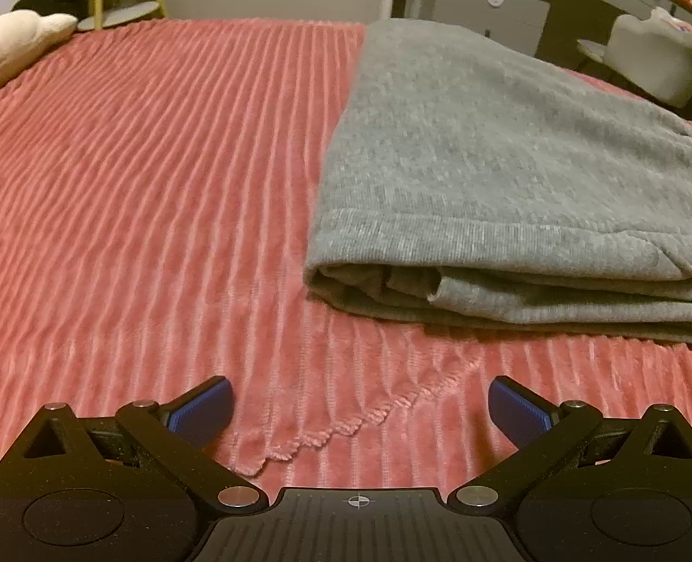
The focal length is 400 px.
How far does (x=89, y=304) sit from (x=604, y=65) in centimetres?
163.0

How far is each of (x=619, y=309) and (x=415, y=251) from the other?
0.396 ft

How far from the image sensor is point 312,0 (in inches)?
59.69

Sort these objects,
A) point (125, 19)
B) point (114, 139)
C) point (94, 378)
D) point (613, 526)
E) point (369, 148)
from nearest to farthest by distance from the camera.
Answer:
1. point (613, 526)
2. point (94, 378)
3. point (369, 148)
4. point (114, 139)
5. point (125, 19)

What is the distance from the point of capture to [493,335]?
0.19 metres

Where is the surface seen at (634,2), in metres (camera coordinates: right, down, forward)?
(1.029, -1.018, 0.921)

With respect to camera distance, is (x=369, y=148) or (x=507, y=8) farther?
(x=507, y=8)

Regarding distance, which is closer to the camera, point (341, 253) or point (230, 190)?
point (341, 253)

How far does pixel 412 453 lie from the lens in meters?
0.15

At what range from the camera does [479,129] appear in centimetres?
23.8

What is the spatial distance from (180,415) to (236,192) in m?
0.17

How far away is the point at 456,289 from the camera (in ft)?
0.61

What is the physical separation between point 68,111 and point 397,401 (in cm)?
40.0

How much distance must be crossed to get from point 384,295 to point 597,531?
0.15 metres

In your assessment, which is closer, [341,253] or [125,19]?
[341,253]

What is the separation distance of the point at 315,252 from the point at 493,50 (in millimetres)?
236

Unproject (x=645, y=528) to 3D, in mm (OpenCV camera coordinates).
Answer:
(47, 39, 42)

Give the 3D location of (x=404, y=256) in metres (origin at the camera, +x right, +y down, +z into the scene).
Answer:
(0.026, -0.011, 0.181)

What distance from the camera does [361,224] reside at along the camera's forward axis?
0.20 meters

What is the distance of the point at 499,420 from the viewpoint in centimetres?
12.8

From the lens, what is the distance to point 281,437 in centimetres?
15.2

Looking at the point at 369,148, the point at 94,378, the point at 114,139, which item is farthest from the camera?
the point at 114,139

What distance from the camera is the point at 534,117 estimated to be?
24.8 cm
